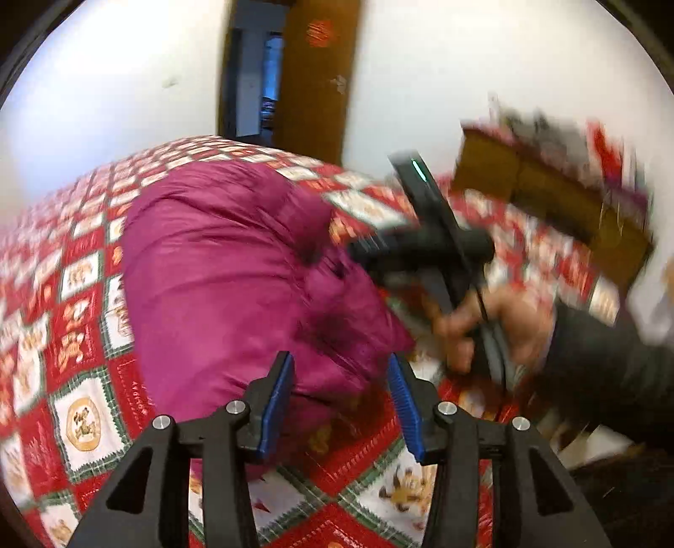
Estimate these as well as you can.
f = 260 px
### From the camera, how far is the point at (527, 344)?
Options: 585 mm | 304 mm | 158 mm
158 mm

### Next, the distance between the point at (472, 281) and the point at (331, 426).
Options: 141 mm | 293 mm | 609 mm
141 mm

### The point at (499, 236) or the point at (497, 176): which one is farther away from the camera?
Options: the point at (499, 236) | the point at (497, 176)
the point at (497, 176)

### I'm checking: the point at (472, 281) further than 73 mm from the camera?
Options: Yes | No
Yes

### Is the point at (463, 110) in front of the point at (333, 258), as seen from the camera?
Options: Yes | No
No

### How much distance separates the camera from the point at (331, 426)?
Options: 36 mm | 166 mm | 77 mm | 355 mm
166 mm

